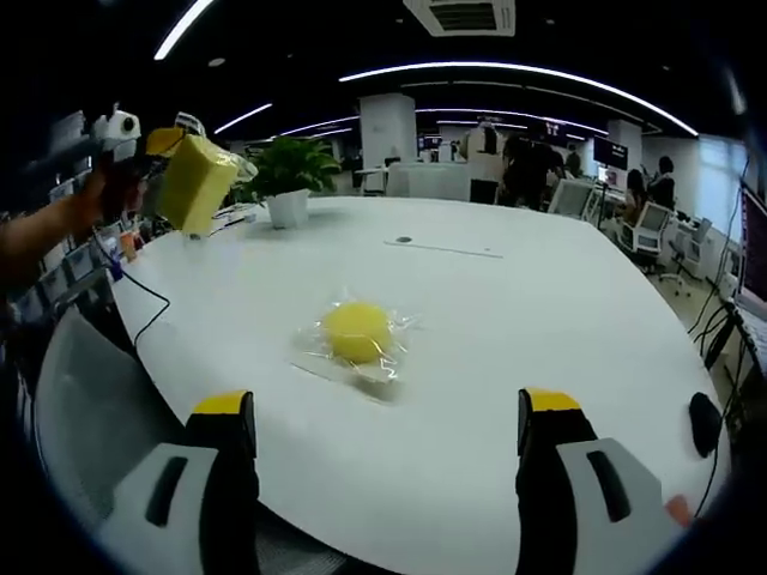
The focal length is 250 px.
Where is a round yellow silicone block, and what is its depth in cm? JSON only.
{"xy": [355, 326], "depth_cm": 28.0}
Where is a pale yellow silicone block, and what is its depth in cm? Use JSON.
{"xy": [200, 173], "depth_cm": 16.1}
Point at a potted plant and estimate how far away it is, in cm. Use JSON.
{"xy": [296, 167], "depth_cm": 71.8}
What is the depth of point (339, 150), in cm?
504.7
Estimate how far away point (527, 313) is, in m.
0.335
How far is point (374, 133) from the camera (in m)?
4.559
